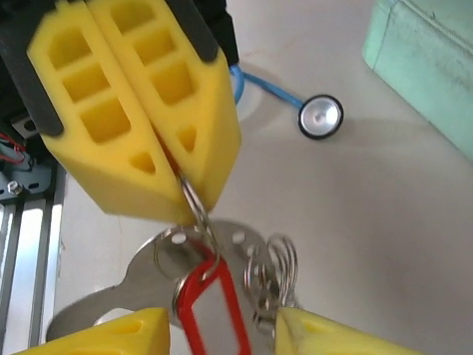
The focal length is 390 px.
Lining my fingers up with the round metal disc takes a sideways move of 10.0 centimeters right.
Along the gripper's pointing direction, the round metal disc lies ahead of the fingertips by 31.2 centimeters.
